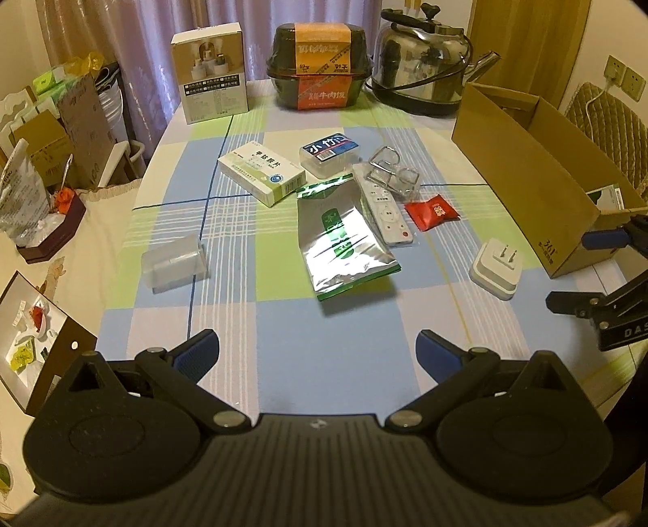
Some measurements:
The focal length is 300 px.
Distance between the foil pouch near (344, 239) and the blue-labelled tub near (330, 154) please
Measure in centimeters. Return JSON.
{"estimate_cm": 18.7}
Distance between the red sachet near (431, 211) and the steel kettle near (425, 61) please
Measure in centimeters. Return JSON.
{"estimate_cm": 35.7}
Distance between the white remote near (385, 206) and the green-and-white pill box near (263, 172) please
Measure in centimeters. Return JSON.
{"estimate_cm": 17.1}
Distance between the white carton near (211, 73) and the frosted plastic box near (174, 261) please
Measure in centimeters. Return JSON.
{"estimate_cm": 38.6}
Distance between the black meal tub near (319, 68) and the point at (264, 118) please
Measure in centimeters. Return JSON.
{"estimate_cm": 14.7}
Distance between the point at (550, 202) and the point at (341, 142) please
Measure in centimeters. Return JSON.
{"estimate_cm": 31.9}
